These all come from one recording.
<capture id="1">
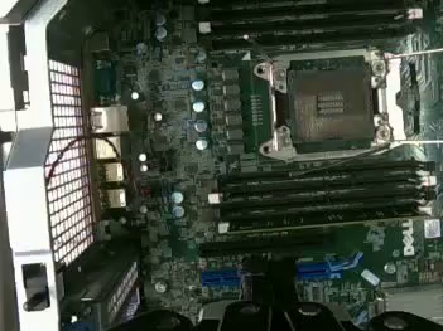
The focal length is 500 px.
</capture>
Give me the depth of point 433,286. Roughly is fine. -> The range from the camera to point 433,286 is 36 cm.
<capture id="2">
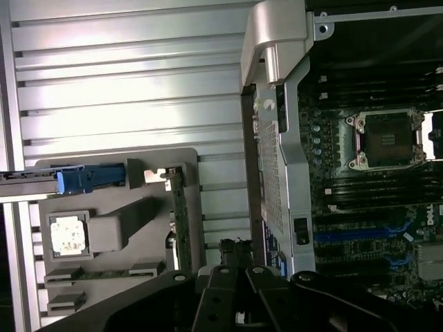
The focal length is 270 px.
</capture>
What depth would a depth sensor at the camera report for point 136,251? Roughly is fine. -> The camera sees point 136,251 at a depth of 37 cm.
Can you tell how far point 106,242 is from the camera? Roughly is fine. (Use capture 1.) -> The distance between the lens and point 106,242 is 34 cm.
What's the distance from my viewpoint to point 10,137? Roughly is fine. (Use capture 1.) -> The camera's distance to point 10,137 comes out to 38 cm.
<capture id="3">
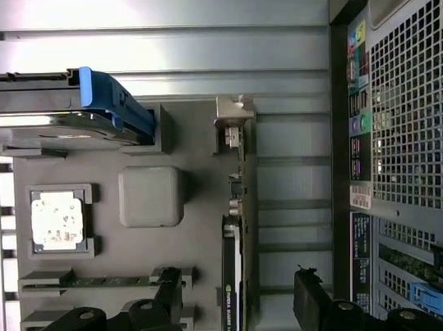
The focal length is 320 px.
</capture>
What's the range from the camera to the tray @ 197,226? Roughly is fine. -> Looking through the camera, the tray @ 197,226 is about 29 cm away.
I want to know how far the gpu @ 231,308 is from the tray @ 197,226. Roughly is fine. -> A straight line from the gpu @ 231,308 to the tray @ 197,226 would be 9 cm long.
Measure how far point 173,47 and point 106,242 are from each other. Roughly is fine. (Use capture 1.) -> The estimated distance from point 106,242 to point 173,47 is 14 cm.
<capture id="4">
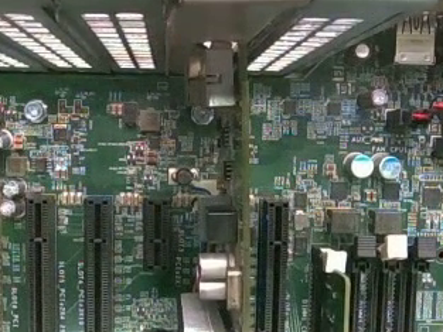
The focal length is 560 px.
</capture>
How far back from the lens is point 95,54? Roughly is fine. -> The camera's distance to point 95,54 comes out to 15 cm.
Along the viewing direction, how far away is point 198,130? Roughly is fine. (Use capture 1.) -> From where the picture was taken, point 198,130 is about 35 cm away.
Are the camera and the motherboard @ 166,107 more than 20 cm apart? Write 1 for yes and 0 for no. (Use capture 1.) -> 1
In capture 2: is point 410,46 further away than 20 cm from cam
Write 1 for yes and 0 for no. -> 1
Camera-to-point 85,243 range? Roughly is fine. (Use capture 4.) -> The scene depth at point 85,243 is 20 cm.
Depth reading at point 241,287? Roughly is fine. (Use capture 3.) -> By my estimate, point 241,287 is 22 cm from the camera.
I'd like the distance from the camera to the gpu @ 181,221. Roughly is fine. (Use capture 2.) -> The gpu @ 181,221 appears at a camera distance of 31 cm.
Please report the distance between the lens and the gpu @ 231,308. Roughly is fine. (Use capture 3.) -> Relative to the camera, the gpu @ 231,308 sits at a depth of 22 cm.
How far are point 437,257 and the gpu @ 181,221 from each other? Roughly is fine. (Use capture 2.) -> The 3D distance between point 437,257 and the gpu @ 181,221 comes to 33 cm.
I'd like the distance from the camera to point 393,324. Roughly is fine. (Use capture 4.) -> By my estimate, point 393,324 is 21 cm from the camera.
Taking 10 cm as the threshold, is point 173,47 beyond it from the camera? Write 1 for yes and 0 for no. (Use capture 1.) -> 1
